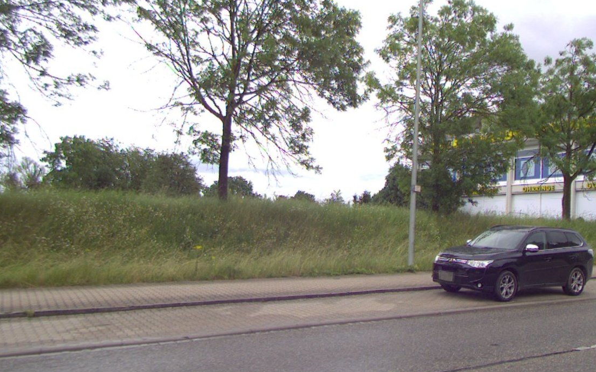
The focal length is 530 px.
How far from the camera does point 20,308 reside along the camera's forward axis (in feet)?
29.2

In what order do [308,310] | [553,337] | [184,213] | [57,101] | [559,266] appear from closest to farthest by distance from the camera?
1. [553,337]
2. [308,310]
3. [559,266]
4. [57,101]
5. [184,213]

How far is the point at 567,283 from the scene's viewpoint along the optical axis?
1306 cm

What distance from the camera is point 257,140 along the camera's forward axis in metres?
21.5

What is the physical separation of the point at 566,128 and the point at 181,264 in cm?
2591

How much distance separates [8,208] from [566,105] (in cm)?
2677

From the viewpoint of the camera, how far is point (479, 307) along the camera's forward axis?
412 inches

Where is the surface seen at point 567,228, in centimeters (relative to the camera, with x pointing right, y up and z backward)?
(1402, -216, -2745)

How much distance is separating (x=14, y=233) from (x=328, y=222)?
411 inches

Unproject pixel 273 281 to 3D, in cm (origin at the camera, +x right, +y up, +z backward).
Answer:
(-61, -225, -1289)

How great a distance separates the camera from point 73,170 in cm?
7843

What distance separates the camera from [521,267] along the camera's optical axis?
1229 cm

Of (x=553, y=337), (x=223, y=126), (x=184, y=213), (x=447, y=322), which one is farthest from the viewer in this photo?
(x=223, y=126)

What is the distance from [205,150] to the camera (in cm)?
2122

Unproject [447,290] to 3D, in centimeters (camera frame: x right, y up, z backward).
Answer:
(364, -243, -1274)

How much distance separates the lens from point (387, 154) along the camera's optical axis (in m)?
26.2

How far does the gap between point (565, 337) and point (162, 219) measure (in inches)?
505

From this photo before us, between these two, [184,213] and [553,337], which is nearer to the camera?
[553,337]

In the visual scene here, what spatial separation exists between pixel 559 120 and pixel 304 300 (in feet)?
93.2

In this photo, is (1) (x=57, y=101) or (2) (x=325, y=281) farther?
(1) (x=57, y=101)

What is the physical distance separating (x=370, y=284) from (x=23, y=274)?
789cm

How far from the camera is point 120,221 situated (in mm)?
16383

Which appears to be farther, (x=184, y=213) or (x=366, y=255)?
(x=184, y=213)
